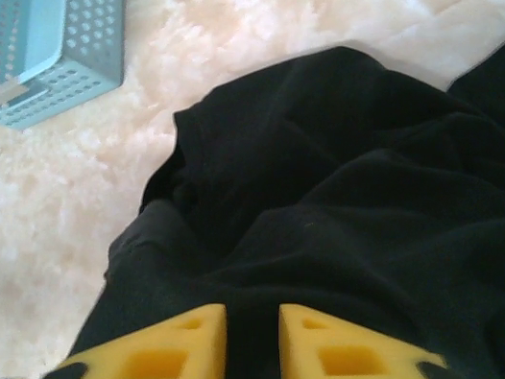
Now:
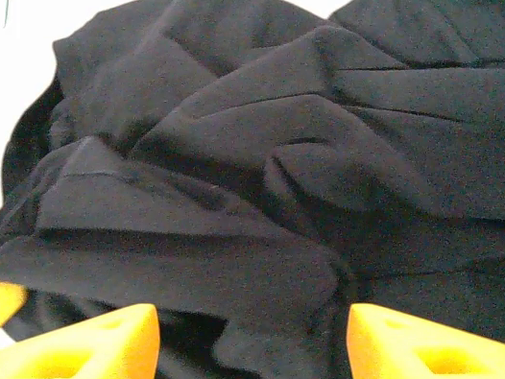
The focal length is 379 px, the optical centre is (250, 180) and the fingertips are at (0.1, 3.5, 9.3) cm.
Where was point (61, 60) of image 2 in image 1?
[182, 132]
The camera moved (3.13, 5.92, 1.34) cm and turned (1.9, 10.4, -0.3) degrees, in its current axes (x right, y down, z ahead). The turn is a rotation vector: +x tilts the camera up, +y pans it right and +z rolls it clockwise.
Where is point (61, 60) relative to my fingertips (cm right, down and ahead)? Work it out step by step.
Same point in image 1: (182, 132)
Lens distortion: small
Corrected for the turn = (182, 132) rotated by (-1.9, -10.4, 0.3) degrees = (108, 142)
Parallax in y = 142 − 60 = 82 px
Pixels from centre = 142 − 180 = -38 px
Depth = (focal length × move down − pixels from centre × move ahead) ÷ parallax = (379 × 5.92 − (-38) × 1.34) ÷ 82 = (2243.68 − (-50.92)) ÷ 82 = 2294.6 ÷ 82 = 28.0 cm
Right of the camera ≈ -14.2 cm
Down from the camera ≈ -8.9 cm
From the fingertips = (right, down, depth) − fingertips = (-14.2, -8.9, 28.0) − (0.1, 3.5, 9.3) = (-14.3, -12.4, 18.7) cm
Is that point where the fingertips would close? no
